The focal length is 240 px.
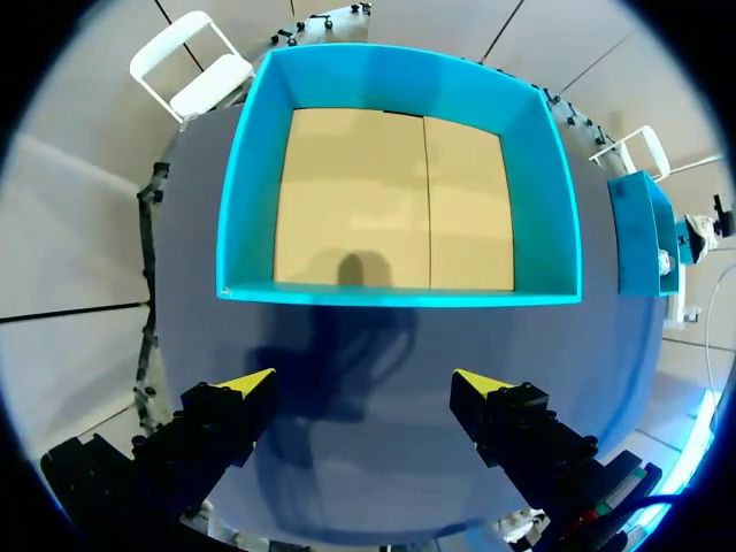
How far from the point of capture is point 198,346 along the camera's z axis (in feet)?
1.01

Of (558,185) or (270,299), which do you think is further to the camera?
(558,185)

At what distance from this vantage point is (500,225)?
0.33 meters

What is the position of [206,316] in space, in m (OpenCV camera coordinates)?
(-0.243, 0.054, 0.311)

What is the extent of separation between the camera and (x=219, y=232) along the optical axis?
17.5cm

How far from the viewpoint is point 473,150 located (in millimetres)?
329

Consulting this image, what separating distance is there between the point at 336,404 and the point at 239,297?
0.750 feet

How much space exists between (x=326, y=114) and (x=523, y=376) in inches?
21.67

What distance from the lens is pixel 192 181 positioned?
0.31m

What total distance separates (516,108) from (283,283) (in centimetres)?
43.0

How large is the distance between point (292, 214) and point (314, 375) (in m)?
0.23

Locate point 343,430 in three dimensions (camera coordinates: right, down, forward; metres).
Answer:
(-0.035, 0.229, 0.323)

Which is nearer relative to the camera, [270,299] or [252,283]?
[270,299]

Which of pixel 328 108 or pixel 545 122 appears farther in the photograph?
pixel 328 108

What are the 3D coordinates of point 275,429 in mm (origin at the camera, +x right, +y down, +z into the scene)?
(-144, 236, 317)

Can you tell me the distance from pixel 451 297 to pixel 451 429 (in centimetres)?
28.1

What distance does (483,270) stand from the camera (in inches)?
13.00

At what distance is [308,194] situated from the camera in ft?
1.03

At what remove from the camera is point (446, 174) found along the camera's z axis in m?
0.33

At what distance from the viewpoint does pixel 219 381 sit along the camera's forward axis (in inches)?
12.27

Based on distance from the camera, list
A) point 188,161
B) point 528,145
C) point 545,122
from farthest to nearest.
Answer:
1. point 188,161
2. point 528,145
3. point 545,122

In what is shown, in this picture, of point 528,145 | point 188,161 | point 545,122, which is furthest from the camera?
point 188,161

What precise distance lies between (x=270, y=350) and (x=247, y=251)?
15.9 cm
